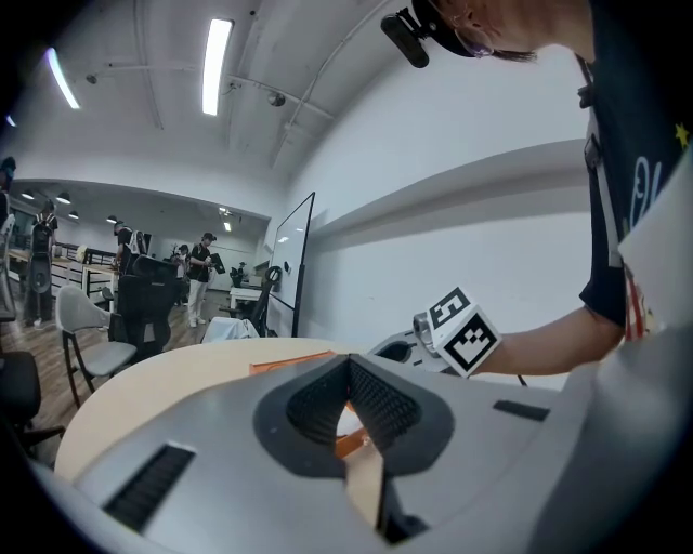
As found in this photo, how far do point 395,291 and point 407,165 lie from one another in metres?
0.616

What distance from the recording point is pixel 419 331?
0.682 feet

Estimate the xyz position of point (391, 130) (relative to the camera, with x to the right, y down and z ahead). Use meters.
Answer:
(0.260, -0.866, 0.760)

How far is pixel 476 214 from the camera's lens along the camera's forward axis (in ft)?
1.709

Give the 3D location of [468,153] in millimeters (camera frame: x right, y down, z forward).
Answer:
(423, -433, 412)

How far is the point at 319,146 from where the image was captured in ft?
5.978

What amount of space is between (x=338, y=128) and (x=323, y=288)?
1757mm

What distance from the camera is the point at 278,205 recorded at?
114.21 inches

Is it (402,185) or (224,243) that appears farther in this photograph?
(224,243)

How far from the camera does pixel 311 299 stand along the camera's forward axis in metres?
1.628

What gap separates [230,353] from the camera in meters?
0.496

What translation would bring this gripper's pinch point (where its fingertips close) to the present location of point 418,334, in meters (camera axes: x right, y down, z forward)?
(0.092, 0.030, 0.102)

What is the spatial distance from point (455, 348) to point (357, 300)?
90.0 centimetres

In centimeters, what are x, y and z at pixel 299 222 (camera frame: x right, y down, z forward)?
(-41.1, -46.1, 132.7)

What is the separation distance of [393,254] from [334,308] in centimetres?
64.9

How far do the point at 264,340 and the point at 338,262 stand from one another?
79.9cm

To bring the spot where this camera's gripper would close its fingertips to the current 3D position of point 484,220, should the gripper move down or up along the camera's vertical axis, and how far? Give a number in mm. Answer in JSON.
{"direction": "up", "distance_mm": 267}

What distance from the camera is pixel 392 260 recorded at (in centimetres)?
85.7

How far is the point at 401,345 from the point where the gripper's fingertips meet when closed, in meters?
0.148

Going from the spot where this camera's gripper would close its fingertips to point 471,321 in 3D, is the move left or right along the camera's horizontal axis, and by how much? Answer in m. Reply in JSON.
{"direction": "right", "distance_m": 0.119}

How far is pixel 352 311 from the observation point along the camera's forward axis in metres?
1.069

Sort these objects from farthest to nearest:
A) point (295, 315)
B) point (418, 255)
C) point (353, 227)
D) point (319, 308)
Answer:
point (319, 308) → point (353, 227) → point (295, 315) → point (418, 255)

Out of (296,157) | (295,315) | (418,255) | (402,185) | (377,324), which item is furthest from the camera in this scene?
(296,157)

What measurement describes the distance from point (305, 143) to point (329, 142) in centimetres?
90.1

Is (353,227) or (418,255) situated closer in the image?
(418,255)

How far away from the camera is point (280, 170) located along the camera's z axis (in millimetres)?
2812

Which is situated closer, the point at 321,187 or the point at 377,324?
the point at 377,324
